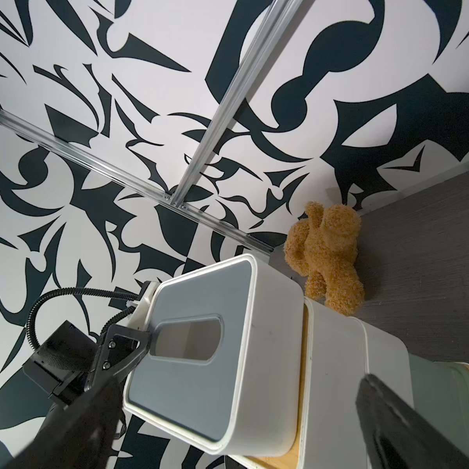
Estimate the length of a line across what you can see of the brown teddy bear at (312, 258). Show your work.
Actual size ~ 18.2 cm
Endpoints: (285, 260), (356, 257)
Apparent size = sqrt((356 - 285)**2 + (260 - 257)**2) = 71 px
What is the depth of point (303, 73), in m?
0.440
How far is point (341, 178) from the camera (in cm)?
62.2
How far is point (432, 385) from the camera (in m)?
0.251
